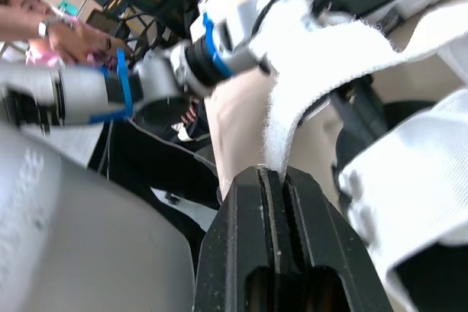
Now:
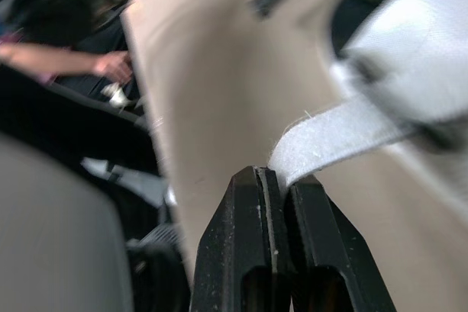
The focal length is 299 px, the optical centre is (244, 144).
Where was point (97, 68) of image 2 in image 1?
hidden
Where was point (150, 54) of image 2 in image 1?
[221, 128]
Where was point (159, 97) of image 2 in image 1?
[225, 164]
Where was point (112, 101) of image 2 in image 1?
[178, 136]
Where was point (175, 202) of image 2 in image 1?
hidden
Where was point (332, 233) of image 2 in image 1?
on the gripper
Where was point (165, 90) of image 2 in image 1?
[230, 159]
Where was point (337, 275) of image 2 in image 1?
on the gripper
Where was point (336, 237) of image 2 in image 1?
on the gripper
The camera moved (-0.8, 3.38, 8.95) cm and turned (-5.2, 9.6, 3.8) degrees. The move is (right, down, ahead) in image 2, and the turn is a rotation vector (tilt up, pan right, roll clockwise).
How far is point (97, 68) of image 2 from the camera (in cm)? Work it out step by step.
In image 1: hidden, so can't triangulate
Depth: about 91.1 cm
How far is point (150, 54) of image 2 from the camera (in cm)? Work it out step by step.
In image 1: (221, 128)
Lens distortion: small
With the camera's turn undone = (221, 128) rotated by (5.2, -9.6, -3.8) degrees = (167, 103)
Parallax in y = 103 - 54 = 49 px
Pixels from centre = 103 - 144 = -41 px
Depth = (focal length * move down - pixels from centre * move ahead) / parallax = (299 * 3.38 - (-41) * 8.95) / 49 = (1010.62 - (-366.95)) / 49 = 1377.57 / 49 = 28.1 cm
